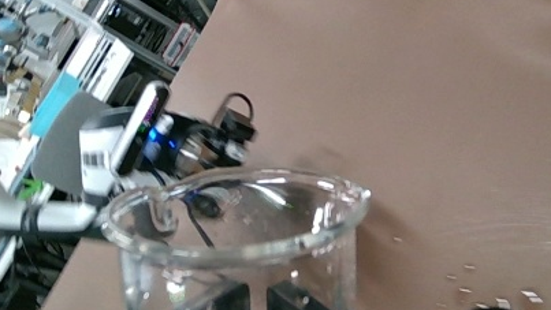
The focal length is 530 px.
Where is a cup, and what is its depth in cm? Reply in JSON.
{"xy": [237, 258], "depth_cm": 9.7}
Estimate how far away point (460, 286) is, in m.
0.441
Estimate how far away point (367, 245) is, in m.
0.552
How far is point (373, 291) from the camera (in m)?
0.514
